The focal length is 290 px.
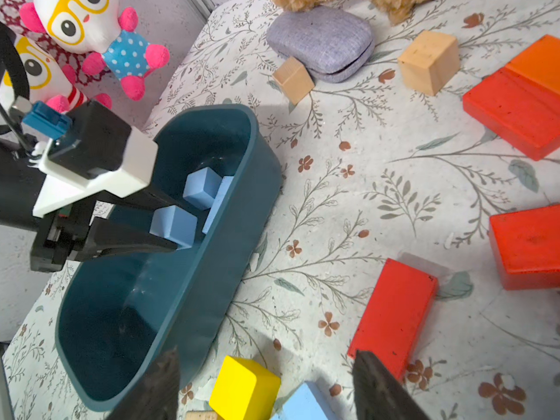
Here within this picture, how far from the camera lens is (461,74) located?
233mm

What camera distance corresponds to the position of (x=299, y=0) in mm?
302

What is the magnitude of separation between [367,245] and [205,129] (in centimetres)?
20.8

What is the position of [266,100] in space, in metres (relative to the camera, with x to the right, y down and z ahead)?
(-0.017, -0.126, 0.357)

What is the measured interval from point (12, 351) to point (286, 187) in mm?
495

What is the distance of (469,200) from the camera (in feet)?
0.629

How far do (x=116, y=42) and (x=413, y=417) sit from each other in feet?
1.924

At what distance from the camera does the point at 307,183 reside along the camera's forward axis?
0.268m

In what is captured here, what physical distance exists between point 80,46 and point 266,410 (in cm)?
54.4

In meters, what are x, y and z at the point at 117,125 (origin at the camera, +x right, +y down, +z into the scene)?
(-0.095, -0.046, 0.166)

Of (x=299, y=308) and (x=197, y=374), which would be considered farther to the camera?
(x=197, y=374)

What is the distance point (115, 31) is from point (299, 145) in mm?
393

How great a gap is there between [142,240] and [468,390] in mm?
235

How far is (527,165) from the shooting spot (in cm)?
18.3

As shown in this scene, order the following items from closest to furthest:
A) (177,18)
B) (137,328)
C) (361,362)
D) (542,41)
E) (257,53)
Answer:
1. (361,362)
2. (542,41)
3. (137,328)
4. (257,53)
5. (177,18)

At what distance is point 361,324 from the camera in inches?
7.02

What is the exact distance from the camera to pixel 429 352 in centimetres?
16.9

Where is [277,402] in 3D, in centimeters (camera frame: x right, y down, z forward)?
(-0.2, 12.0, 19.9)

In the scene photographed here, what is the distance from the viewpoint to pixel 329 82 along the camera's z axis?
0.960 ft

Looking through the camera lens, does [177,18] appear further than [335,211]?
Yes

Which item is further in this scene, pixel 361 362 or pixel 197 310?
pixel 197 310

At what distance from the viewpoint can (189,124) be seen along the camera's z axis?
0.316 m

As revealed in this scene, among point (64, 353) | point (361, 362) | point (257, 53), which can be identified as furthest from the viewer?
point (257, 53)
